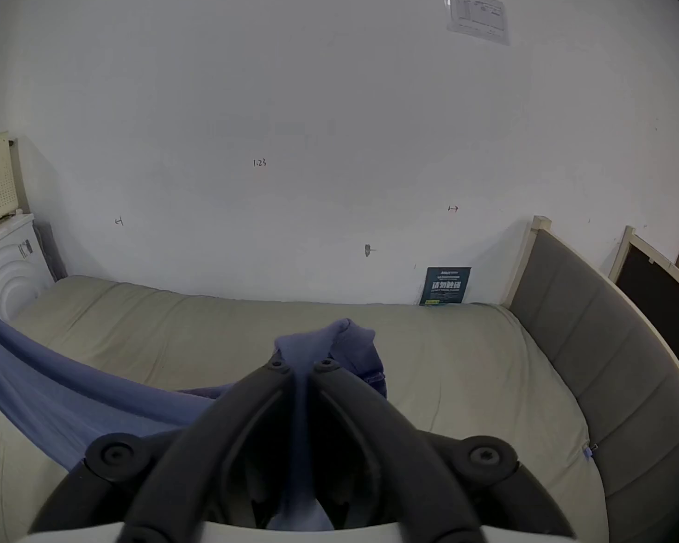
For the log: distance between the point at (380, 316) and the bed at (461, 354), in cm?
~29.2 cm
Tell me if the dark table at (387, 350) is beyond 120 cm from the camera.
I can't spot any dark table.
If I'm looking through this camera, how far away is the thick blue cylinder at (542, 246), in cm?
No thick blue cylinder in view, so I can't say.
